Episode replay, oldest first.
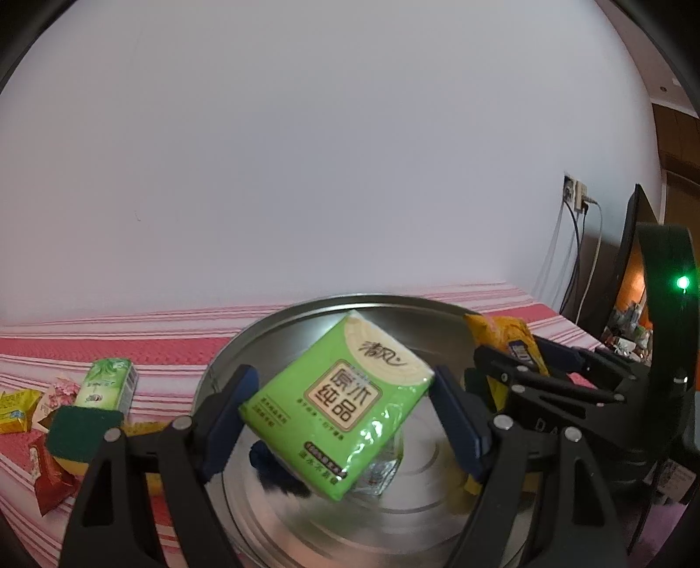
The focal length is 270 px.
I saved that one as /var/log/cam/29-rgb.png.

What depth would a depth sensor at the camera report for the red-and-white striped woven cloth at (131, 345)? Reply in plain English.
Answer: 255 mm, roughly.
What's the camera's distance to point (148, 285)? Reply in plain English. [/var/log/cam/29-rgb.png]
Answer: 329 mm from the camera.
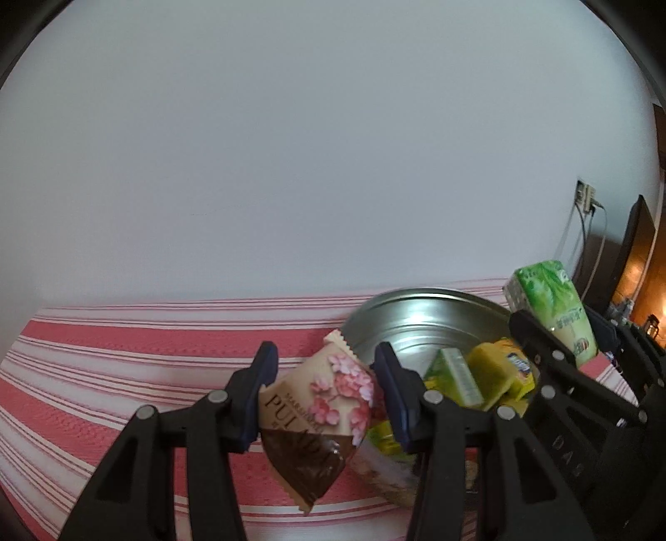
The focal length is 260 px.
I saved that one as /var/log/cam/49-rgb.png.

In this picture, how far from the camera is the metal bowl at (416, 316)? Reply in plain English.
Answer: 326 mm, roughly.
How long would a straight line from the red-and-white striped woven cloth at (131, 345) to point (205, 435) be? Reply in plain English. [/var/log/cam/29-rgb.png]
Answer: Just about 295 mm.
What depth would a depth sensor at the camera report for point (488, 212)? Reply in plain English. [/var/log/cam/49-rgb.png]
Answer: 396 mm from the camera.
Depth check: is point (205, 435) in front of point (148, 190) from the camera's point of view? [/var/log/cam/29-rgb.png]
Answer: yes
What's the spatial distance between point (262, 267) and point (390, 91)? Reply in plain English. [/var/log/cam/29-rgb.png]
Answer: approx 313 mm
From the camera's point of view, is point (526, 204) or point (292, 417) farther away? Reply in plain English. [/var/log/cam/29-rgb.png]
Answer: Point (526, 204) is farther.
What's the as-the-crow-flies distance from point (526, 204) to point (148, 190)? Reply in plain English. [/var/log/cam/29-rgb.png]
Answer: My estimate is 662 mm.
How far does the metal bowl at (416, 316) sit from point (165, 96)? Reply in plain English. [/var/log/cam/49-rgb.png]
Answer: ~437 mm
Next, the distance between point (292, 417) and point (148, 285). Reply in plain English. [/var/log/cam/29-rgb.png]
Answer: 376 mm or so.
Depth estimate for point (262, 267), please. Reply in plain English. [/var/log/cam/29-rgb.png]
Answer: Around 368 mm.
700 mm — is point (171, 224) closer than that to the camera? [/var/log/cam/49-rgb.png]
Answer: yes
